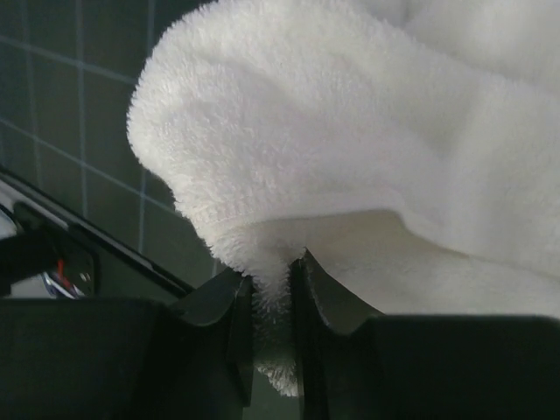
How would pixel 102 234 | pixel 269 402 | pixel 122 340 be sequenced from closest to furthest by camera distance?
pixel 122 340 → pixel 269 402 → pixel 102 234

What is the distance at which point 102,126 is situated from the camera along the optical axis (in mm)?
352

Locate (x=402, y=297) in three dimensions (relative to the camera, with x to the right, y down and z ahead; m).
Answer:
(0.065, 0.047, 0.183)

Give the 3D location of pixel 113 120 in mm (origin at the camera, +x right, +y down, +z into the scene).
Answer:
(-168, -89, 340)

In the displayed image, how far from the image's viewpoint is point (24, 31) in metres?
0.380

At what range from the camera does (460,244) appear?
0.587ft

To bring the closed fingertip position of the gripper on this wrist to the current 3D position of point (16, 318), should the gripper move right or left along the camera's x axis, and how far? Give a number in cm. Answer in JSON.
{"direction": "left", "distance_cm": 2.3}

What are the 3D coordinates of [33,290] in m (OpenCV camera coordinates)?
(-0.356, 0.117, 0.487)

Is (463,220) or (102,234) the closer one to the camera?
(463,220)

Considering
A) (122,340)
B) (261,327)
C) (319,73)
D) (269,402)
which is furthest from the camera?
(269,402)

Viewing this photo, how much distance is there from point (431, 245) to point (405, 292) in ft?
0.096

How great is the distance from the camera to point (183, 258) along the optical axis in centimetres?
34.1

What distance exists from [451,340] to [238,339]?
62 millimetres

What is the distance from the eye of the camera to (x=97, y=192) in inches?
15.34

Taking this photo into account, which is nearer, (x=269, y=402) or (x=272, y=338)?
(x=272, y=338)

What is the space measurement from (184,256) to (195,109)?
0.219m

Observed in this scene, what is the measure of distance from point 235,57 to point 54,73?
1.034 ft

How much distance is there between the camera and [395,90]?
0.177m

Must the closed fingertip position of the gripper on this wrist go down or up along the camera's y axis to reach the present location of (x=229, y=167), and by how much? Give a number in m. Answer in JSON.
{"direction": "up", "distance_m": 0.035}

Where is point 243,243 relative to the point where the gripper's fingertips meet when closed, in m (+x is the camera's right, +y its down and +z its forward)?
(-0.010, -0.006, -0.030)

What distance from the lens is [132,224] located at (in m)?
0.370

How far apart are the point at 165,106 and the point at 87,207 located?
32.2 cm

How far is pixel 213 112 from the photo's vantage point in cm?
14.8

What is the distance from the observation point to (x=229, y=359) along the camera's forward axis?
0.238 feet

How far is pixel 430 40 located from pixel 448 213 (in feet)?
0.288

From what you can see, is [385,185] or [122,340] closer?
[122,340]

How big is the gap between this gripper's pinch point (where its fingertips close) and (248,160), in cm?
4.0
